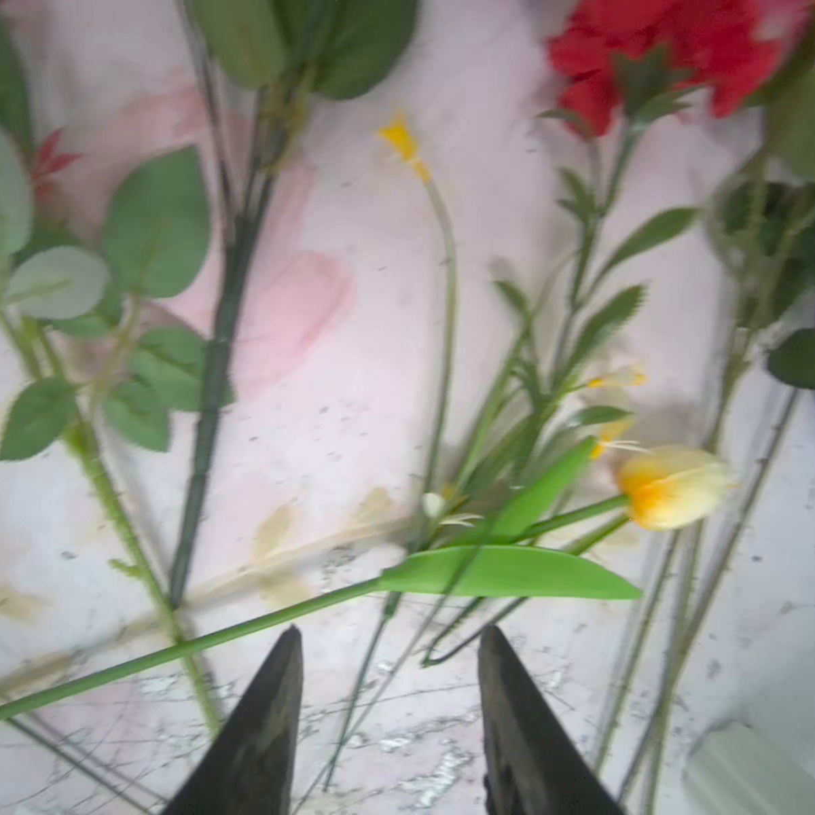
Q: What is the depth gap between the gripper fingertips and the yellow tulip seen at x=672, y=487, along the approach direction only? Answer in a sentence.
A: The yellow tulip seen at x=672, y=487 lies ahead of the gripper tips, along the gripper axis, by 98 mm.
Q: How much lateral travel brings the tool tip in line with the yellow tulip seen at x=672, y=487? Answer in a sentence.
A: Lining my fingers up with the yellow tulip seen at x=672, y=487 takes a sideways move of 122 mm right.
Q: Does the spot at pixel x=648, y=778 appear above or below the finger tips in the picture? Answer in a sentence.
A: In the picture, the spot at pixel x=648, y=778 is below the finger tips.
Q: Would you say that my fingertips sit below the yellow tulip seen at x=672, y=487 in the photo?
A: Yes.
